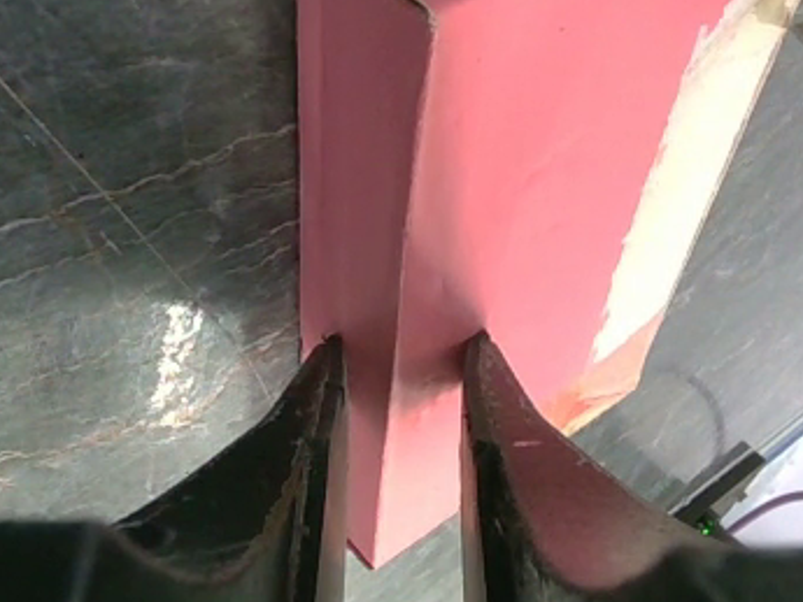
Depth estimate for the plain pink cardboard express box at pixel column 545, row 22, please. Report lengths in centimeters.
about 10 centimeters
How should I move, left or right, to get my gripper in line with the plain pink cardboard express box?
right
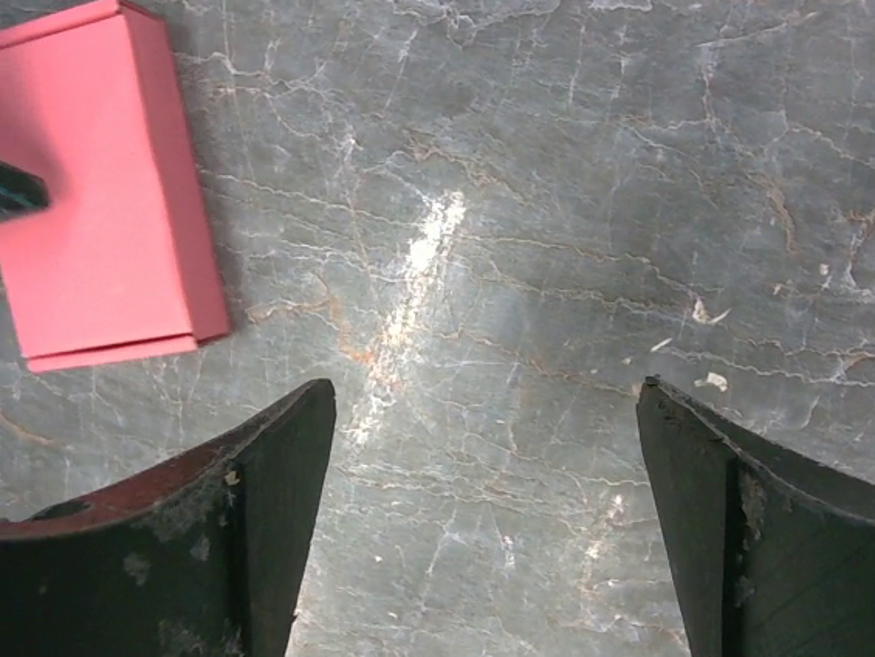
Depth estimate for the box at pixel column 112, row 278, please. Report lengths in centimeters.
about 23 centimeters
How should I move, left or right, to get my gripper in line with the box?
left
